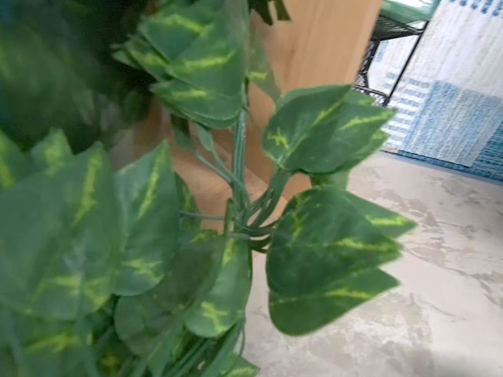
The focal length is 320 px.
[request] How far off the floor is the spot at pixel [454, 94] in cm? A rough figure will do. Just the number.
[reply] 9
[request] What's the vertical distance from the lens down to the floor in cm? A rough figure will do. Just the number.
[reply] 25
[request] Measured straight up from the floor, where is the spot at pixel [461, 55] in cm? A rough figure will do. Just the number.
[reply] 14
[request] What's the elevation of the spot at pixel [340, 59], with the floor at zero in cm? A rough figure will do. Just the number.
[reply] 19
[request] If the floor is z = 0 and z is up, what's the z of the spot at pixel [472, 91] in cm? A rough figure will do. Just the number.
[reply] 10
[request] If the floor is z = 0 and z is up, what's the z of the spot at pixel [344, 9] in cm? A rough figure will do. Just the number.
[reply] 21
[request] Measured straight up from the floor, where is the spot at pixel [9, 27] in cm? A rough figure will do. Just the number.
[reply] 21
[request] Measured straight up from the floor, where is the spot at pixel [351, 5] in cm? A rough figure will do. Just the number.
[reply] 21
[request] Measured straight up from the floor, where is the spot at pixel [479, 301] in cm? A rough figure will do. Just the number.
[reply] 0
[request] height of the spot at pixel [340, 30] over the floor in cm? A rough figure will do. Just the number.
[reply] 20
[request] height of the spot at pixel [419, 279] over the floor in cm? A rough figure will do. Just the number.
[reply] 0
